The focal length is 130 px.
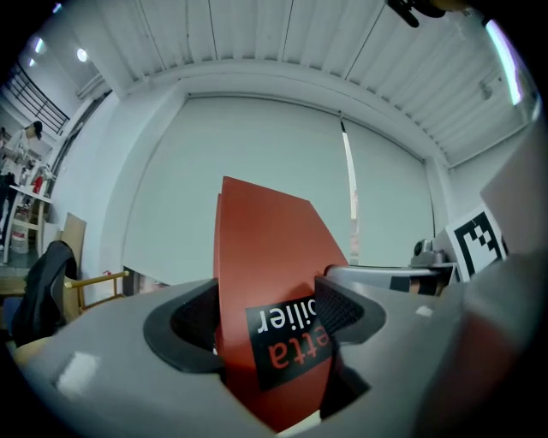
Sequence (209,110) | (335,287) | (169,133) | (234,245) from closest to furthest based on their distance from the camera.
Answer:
1. (335,287)
2. (234,245)
3. (169,133)
4. (209,110)

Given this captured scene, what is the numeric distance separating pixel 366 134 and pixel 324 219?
1.218 metres

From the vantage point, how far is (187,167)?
848mm

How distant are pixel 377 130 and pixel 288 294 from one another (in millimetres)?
2056

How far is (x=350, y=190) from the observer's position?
930 mm

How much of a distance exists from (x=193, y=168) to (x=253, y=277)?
1.023 metres

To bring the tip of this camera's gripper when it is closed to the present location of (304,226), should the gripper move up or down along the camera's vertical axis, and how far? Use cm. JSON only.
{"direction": "up", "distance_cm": 4.2}

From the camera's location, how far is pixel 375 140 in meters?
1.127

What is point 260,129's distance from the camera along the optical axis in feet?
3.203

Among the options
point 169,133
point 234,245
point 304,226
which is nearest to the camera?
point 234,245

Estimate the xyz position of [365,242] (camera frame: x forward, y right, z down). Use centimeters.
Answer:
(84.7, 72.9, 20.6)

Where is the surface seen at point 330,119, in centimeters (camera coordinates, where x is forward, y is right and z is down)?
(110.6, 64.7, -102.0)

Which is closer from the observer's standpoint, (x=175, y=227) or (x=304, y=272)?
(x=304, y=272)

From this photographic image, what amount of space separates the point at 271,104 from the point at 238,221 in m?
1.480

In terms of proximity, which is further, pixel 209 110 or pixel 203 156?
pixel 209 110

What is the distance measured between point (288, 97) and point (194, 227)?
1.555 m

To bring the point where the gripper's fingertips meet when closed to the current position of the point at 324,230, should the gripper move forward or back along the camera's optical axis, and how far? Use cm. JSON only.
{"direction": "forward", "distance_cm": 3.2}

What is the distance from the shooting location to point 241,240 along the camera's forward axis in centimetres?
9.9

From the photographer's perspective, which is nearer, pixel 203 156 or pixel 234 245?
pixel 234 245

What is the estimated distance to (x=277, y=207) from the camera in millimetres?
136

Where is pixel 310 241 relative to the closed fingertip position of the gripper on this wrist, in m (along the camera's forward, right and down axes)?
(0.013, 0.032, -0.028)

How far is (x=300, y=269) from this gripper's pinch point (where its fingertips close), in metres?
0.021

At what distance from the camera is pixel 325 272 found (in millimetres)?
108

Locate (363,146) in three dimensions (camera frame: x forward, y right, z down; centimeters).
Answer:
(106.7, 96.5, -71.1)

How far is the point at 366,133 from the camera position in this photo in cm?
113.1

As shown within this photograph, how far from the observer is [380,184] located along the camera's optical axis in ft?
3.242

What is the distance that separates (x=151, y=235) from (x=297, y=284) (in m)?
1.060
